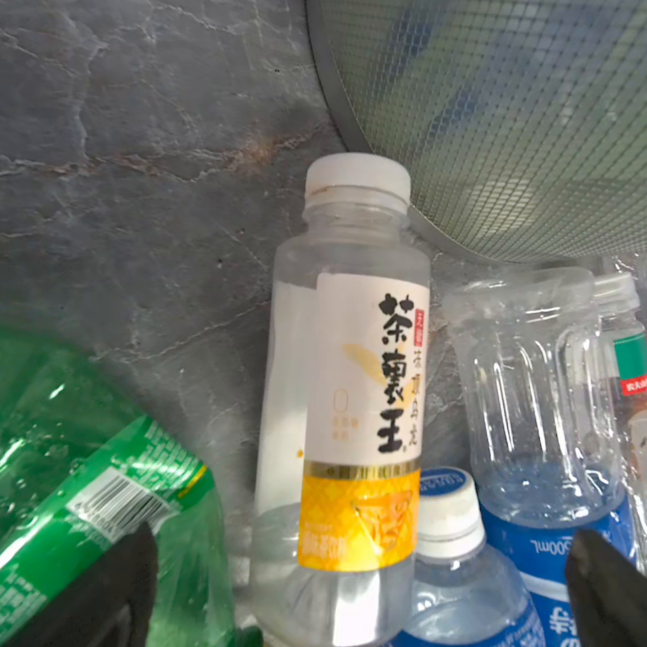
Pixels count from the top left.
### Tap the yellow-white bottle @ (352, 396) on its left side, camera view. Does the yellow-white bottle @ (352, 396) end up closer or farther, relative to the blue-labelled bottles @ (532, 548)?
closer

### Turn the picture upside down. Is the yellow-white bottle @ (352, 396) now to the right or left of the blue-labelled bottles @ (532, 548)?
right

